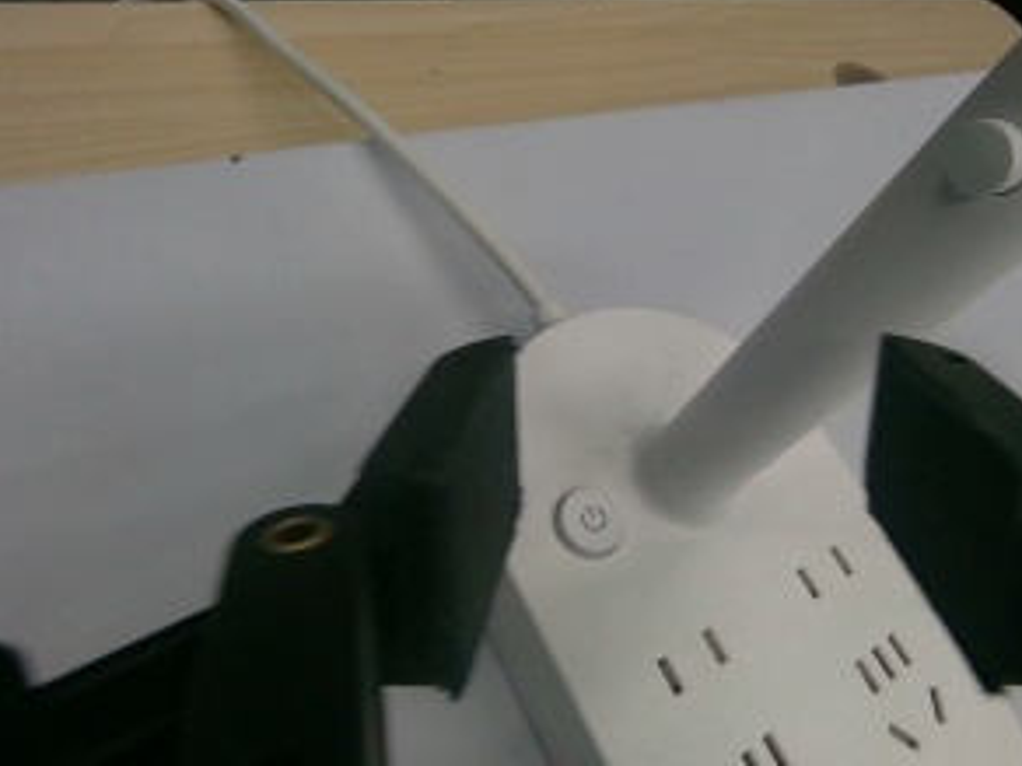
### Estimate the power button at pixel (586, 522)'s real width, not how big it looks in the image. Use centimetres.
1.4 centimetres

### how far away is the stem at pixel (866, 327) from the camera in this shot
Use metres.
0.115 metres

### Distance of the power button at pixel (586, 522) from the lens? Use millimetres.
166 millimetres

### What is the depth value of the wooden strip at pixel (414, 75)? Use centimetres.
30.1 centimetres

